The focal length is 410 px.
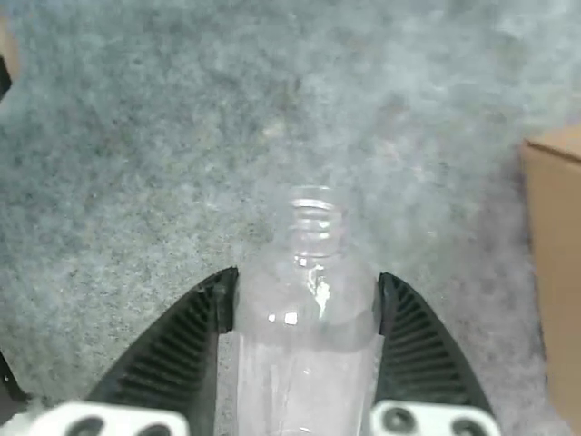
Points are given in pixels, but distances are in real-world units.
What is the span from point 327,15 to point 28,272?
0.523ft

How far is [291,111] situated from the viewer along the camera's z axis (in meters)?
0.156

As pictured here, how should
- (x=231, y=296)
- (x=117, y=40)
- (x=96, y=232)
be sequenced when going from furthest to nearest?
1. (x=96, y=232)
2. (x=117, y=40)
3. (x=231, y=296)

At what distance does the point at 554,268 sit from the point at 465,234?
0.037 meters

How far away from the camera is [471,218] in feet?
0.578

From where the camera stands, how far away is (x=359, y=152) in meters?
0.163

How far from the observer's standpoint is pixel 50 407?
0.655ft

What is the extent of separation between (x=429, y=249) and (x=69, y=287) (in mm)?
158

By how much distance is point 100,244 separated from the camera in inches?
6.77

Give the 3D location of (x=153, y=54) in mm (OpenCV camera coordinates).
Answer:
(-52, -58, 147)

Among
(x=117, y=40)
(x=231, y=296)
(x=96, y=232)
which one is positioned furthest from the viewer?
(x=96, y=232)

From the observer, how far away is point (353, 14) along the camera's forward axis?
0.145 m

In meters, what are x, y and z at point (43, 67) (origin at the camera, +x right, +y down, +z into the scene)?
(-0.091, -0.054, 0.146)

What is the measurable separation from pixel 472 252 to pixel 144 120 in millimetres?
147

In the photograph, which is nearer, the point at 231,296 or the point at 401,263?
the point at 231,296

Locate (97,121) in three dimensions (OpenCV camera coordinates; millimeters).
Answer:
(-75, -37, 154)

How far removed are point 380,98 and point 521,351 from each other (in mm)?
145

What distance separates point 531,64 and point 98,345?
21.7 cm

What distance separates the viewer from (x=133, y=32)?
144mm

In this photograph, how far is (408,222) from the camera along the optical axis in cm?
17.5

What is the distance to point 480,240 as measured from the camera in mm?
180

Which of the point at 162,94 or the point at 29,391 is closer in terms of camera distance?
the point at 162,94

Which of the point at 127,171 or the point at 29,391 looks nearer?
the point at 127,171
